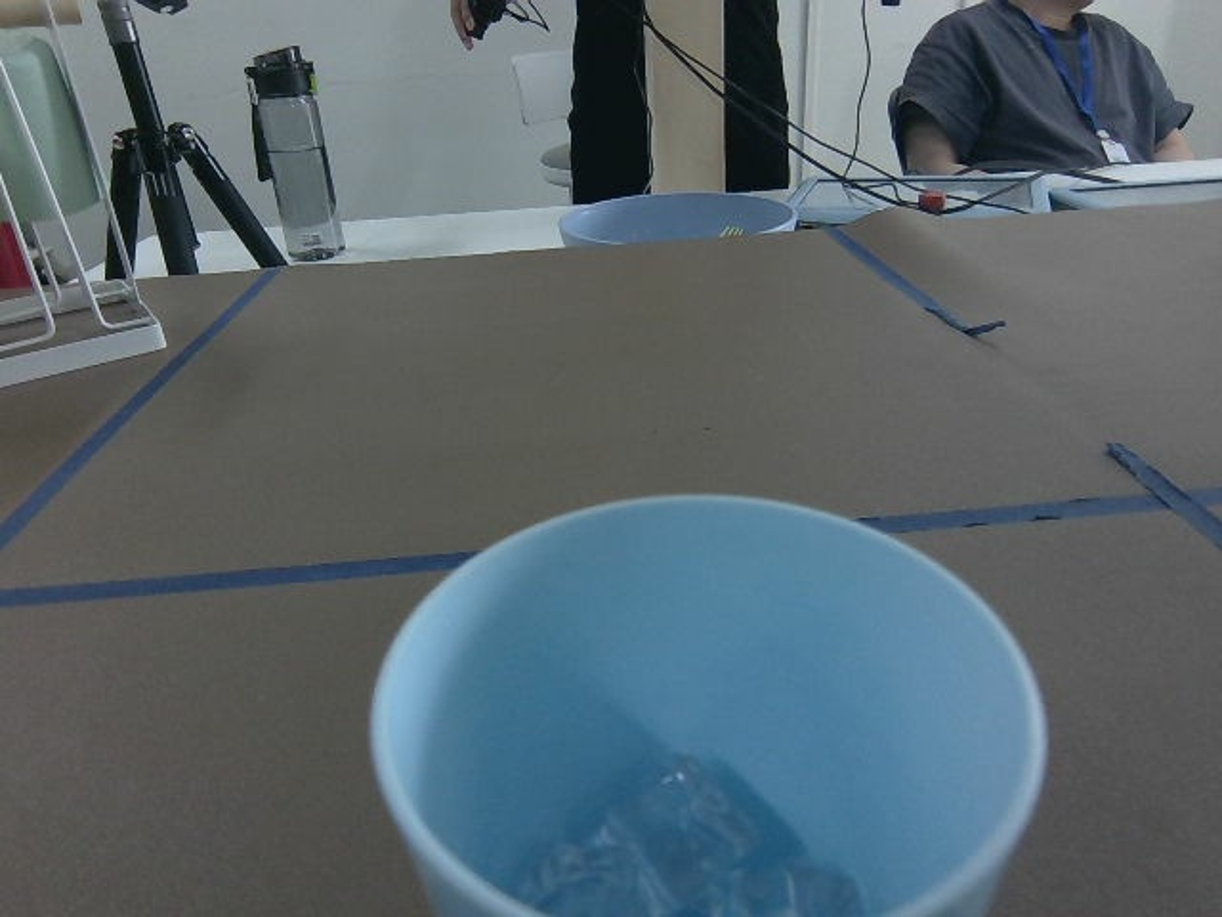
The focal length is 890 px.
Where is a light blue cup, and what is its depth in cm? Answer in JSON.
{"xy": [766, 639], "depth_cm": 15.0}
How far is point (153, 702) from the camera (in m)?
0.24
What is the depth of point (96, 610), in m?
0.28
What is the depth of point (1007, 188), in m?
1.04
